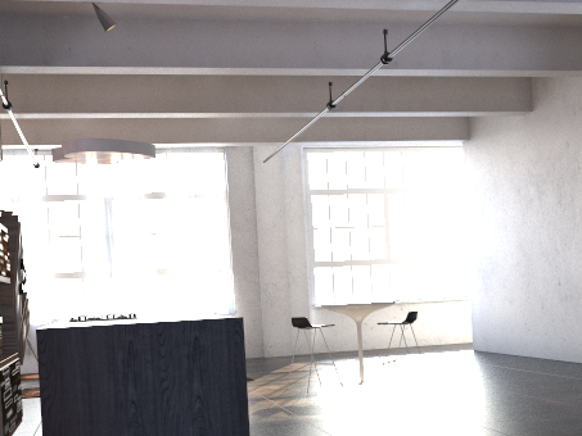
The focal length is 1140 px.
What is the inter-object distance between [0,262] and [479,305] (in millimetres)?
16510

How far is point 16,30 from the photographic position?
39.0ft

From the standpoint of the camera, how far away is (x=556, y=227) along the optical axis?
49.1ft

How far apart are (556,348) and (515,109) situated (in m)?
3.37

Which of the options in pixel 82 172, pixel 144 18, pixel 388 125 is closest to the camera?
pixel 144 18

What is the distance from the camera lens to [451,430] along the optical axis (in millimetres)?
8339

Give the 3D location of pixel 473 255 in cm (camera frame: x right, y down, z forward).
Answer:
(298, 61, 1856)

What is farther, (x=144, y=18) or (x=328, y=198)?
(x=328, y=198)

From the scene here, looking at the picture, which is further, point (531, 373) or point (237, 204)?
point (237, 204)

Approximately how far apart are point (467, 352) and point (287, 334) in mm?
3653

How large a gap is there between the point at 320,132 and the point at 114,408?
11.9 m

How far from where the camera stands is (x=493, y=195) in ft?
57.3

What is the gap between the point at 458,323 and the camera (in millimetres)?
21319

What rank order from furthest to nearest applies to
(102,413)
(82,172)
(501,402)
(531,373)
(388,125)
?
(82,172) > (388,125) > (531,373) > (501,402) > (102,413)

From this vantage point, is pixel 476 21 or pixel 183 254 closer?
pixel 476 21

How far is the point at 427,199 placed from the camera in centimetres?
2152

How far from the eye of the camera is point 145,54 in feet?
39.6

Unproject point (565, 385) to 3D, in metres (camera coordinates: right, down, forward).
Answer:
(2.79, 1.71, 11.32)

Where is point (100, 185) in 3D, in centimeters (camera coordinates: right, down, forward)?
(-320, -53, 2034)

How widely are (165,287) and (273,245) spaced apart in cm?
201

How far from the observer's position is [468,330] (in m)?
21.3

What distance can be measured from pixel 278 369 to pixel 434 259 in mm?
5730

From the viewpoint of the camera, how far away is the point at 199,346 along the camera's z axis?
22.1 feet
